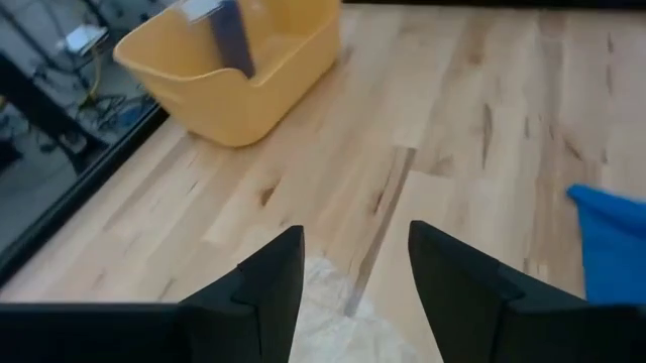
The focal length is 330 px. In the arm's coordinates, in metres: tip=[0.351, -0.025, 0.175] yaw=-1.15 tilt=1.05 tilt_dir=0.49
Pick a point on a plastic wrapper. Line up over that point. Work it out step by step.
Plastic wrapper: at (323, 296)
Going straight down, the gripper lands at: (368, 360)
Offset right in the image ≈ -0.035 m
Offset up in the image ≈ 0.051 m
Image right, in the arm's axes = (cos(yaw), sin(yaw)) = (cos(-1.15), sin(-1.15)) = (0.408, -0.913)
Image up, in the arm's axes = (-sin(yaw), cos(yaw)) = (0.913, 0.408)
Move = offset right × image right + offset up × image up = -0.035 × (0.408, -0.913) + 0.051 × (0.913, 0.408) = (0.032, 0.053) m
Target = tip + move = (0.351, -0.025) + (0.032, 0.053) = (0.383, 0.028) m
Length of the move = √(0.032² + 0.053²) = 0.062 m
Lined up already (within 0.02 m)? 0.062 ≥ 0.02, so no
